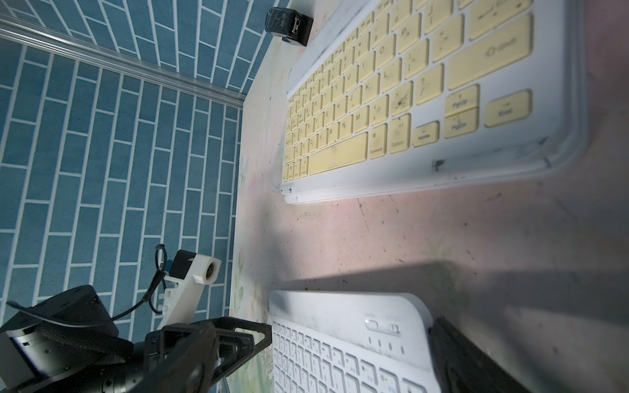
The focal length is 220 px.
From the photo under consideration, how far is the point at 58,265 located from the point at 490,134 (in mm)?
741

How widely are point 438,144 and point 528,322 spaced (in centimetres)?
7.5

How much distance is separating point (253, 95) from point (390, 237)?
1.740 ft

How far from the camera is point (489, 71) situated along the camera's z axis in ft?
0.289

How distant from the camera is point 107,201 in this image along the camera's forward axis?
518 mm

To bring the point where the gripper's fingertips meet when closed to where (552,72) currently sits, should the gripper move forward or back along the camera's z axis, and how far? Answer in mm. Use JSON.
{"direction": "back", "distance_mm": 23}

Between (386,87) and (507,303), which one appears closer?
(507,303)

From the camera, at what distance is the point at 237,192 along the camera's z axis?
619 millimetres

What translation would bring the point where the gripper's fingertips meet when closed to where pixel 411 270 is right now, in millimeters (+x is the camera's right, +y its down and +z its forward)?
(55, -14, 35)

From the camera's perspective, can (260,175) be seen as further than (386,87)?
Yes

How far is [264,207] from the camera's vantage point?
1.289ft

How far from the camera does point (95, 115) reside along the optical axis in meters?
0.523

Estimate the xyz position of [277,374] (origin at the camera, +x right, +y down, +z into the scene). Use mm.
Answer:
(-48, 193, 266)

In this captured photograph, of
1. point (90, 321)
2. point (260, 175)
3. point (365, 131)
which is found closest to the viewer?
point (365, 131)

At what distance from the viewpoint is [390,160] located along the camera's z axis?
129 millimetres

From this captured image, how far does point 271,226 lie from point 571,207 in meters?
0.318

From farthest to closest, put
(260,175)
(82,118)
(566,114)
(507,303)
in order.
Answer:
(82,118), (260,175), (507,303), (566,114)

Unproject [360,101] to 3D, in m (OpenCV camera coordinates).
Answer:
(0.031, -0.067, 0.157)

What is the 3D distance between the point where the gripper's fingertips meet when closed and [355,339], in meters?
0.060

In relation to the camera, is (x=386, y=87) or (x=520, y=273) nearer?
(x=520, y=273)

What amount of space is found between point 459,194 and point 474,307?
50 millimetres

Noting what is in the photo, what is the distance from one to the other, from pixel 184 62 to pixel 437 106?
66.9 cm

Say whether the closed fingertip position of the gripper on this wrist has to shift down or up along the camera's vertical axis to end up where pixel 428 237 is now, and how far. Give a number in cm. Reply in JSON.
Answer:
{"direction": "up", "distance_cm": 3.3}

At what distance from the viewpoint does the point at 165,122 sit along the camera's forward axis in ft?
1.951

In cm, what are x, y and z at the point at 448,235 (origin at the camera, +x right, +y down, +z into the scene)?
(6.8, 1.6, 11.4)

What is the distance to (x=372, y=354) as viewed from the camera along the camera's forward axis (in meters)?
0.127

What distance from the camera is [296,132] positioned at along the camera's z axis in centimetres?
24.7
